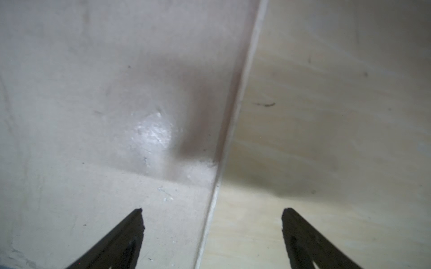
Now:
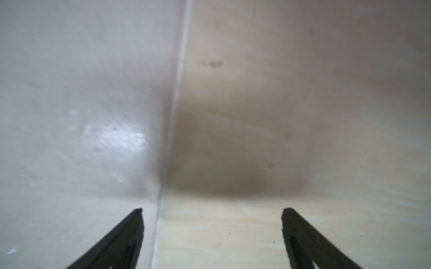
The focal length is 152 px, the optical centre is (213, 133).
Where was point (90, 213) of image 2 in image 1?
[200, 225]
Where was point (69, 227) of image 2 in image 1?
[181, 233]
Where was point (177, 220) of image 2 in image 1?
[269, 238]
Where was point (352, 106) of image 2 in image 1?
out of view
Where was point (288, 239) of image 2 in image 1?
on the gripper
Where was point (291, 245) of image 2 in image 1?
on the gripper
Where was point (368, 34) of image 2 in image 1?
out of view
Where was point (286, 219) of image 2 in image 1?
on the gripper
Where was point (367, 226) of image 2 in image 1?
out of view
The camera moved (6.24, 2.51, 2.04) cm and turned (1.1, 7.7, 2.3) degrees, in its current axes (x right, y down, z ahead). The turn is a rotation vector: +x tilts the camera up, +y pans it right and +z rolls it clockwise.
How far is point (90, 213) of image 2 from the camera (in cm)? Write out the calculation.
Same point in image 1: (200, 225)
Lens distortion: small, but non-square pixels can throw off triangulation
Depth by eye ≈ 10.9 cm
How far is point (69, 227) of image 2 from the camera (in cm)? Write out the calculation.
Same point in image 1: (181, 233)
Lens distortion: small, but non-square pixels can throw off triangulation
Depth by eye ≈ 11.0 cm
